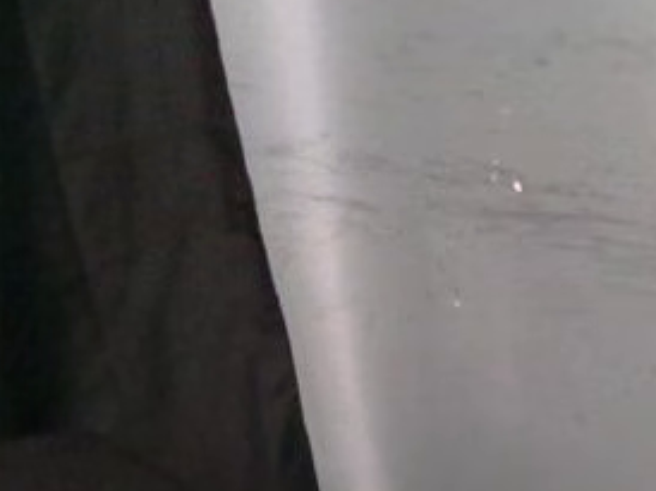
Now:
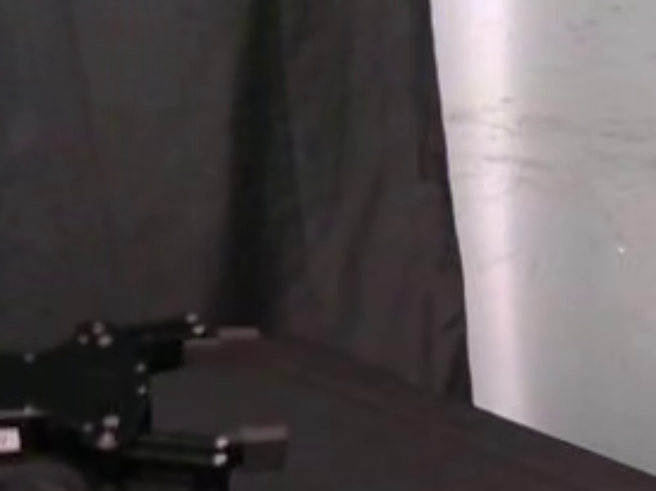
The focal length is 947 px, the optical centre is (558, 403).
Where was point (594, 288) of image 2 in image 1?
[434, 343]
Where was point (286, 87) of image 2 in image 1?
[49, 142]
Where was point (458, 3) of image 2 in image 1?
[261, 25]
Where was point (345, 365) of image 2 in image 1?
[131, 473]
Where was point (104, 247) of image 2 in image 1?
out of view
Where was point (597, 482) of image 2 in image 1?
out of view
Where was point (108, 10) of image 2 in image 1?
out of view
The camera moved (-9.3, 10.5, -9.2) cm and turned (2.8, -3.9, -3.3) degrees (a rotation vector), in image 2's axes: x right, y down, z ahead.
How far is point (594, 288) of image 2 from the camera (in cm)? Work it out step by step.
Match in image 1: (434, 343)
Lens distortion: small
Corrected for the turn = (434, 343) rotated by (-2.8, 3.9, 3.3) degrees = (502, 384)
Parallax in y = 384 − 288 = 96 px
Pixels from centre = 384 − 403 = -19 px
Depth = (focal length × move down − pixels from centre × move ahead) / parallax = (947 × 10.5 − (-19) × (-9.2)) / 96 = (9943.5 − 174.8) / 96 = 9768.7 / 96 = 101.8 cm
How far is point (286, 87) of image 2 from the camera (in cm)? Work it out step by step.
Match in image 1: (49, 142)
Lens distortion: small
Corrected for the turn = (49, 142) rotated by (-2.8, 3.9, 3.3) degrees = (149, 173)
Parallax in x = 149 − 286 = -137 px
Pixels from centre = 149 − 558 = -409 px
Depth = (focal length × move right − pixels from centre × move ahead) / parallax = (947 × (-9.3) − (-409) × (-9.2)) / (-137) = (-8807.1 − 3762.8) / (-137) = -12569.9 / (-137) = 91.8 cm
